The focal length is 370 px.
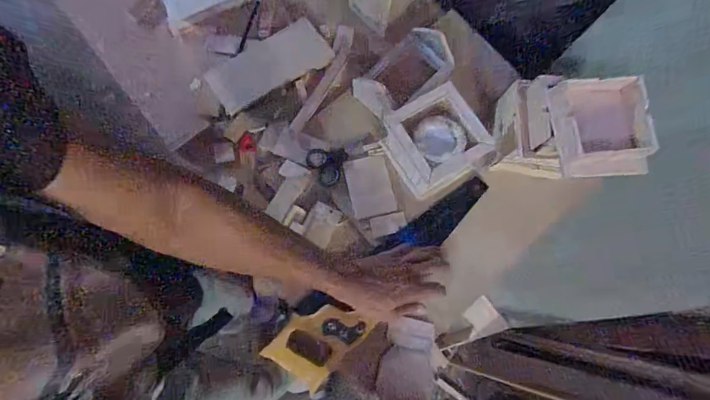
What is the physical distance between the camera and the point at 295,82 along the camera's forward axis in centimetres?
61.2

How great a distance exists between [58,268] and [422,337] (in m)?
0.45

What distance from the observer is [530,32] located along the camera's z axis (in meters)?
0.61

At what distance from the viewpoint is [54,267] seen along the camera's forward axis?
0.23m

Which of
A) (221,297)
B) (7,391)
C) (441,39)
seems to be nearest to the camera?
(7,391)

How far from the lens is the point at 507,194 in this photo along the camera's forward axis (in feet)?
2.00

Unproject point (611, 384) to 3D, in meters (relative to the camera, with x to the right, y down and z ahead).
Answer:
(0.621, 0.448, 0.890)

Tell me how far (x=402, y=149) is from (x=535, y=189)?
0.774 feet

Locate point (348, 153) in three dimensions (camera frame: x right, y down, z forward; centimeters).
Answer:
(-1.0, -7.3, 59.2)

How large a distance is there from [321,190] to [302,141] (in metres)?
0.09

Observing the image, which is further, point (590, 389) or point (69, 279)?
point (590, 389)

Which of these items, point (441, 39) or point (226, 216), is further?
point (441, 39)

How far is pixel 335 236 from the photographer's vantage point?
1.856ft

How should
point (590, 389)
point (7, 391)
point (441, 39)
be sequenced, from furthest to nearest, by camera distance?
point (590, 389)
point (441, 39)
point (7, 391)

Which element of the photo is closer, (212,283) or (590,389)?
(212,283)

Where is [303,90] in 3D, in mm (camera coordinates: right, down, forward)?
(-84, -177, 614)

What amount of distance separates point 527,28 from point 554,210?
29.7cm

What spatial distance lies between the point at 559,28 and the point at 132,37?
27.33 inches

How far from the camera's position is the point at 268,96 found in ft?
2.01

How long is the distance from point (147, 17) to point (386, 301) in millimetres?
606

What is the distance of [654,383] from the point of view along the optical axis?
81.4 centimetres

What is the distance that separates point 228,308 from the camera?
52.0 centimetres

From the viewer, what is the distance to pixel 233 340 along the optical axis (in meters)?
0.52
